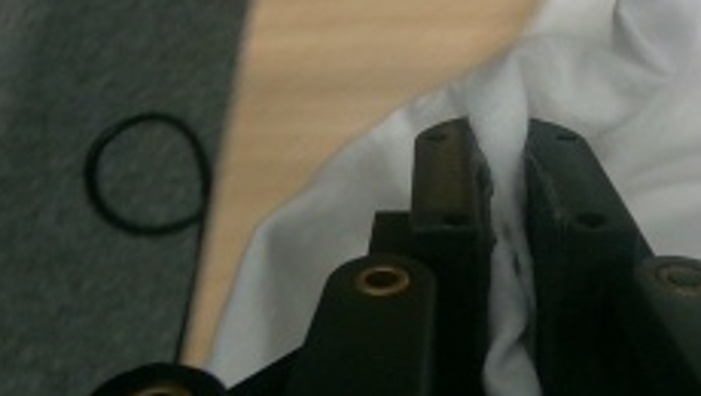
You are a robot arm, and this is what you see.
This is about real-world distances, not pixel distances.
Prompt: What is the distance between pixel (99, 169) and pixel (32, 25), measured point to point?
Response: About 12.0 inches, straight-line.

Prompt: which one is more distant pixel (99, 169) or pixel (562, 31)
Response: Looks like pixel (99, 169).

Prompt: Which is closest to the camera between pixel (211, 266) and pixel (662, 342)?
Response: Pixel (662, 342) is closer.

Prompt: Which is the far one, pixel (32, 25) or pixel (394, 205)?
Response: Pixel (32, 25) is the farther one.

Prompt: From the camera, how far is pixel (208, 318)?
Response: Roughly 4.2 inches.

